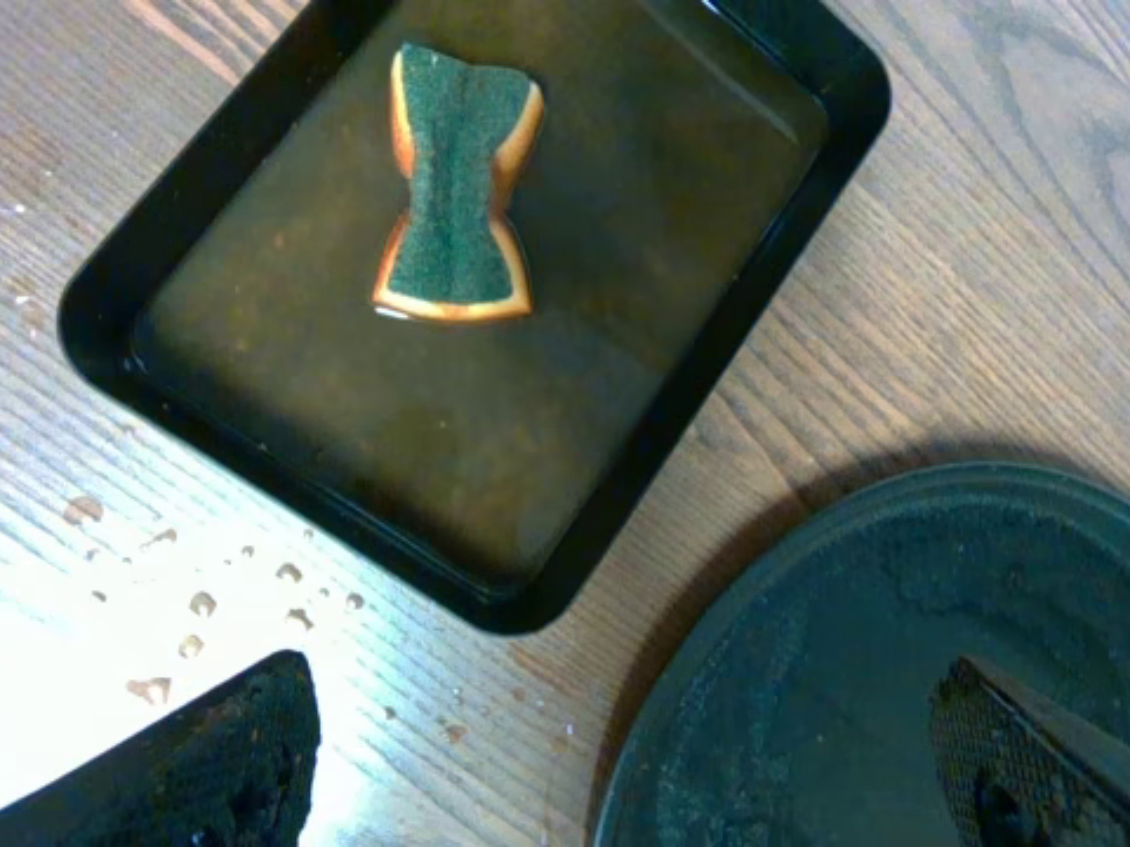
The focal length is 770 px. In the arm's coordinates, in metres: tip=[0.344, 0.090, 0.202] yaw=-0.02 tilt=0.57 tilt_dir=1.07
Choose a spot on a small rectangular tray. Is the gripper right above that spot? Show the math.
Small rectangular tray: pixel (464, 443)
Going straight down, the gripper lands at: (467, 531)
Error right in the picture ≈ -0.002 m
Error up in the picture ≈ 0.034 m
Picture right, in the arm's axes = (cos(yaw), sin(yaw)) = (cos(-0.02), sin(-0.02)) = (1.000, -0.020)
Picture up, in the arm's axes = (-sin(yaw), cos(yaw)) = (0.020, 1.000)
Move = error right × picture right + error up × picture up = -0.002 × (1.000, -0.020) + 0.034 × (0.020, 1.000) = (-0.001, 0.034) m
New position = tip + move = (0.344, 0.090) + (-0.001, 0.034) = (0.343, 0.124) m
Distance to move = √((-0.001)² + 0.034²) = 0.034 m
Lined up (within 0.02 m)? 0.034 ≥ 0.02, so no
